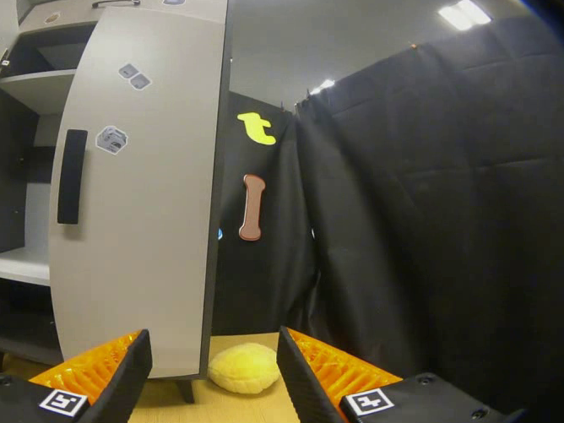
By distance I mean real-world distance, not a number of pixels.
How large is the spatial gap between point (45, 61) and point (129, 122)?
1.723 feet

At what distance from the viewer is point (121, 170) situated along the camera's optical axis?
1.104 ft

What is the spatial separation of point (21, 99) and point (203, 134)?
21.16 inches

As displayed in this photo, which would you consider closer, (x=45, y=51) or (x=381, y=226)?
(x=45, y=51)

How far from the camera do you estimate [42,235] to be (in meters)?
0.525

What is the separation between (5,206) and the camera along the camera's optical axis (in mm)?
399

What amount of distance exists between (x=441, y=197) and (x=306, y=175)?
2.436ft

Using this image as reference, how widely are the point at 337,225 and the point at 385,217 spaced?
256 mm

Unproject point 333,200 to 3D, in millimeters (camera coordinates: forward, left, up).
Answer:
(1248, -241, 58)

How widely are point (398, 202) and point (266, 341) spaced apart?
2.622 feet

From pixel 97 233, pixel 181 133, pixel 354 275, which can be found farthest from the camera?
pixel 354 275

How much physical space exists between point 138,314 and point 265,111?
1.359 meters

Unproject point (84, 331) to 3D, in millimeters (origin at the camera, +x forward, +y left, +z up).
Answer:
(298, 294, -219)

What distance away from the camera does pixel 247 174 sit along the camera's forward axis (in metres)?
1.181

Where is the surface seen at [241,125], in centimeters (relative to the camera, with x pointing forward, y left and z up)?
(125.7, 18.3, 48.0)

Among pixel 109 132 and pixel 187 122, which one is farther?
pixel 187 122

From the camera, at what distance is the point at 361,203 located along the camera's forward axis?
1122 millimetres

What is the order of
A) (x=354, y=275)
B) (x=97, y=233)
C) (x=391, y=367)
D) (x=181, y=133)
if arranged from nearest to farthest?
(x=97, y=233)
(x=181, y=133)
(x=391, y=367)
(x=354, y=275)

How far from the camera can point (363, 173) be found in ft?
3.665

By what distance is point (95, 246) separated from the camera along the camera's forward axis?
31.7cm

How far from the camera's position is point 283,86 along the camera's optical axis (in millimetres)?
1559

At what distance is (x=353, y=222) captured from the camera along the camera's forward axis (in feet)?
3.769

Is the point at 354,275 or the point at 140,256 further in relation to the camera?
the point at 354,275
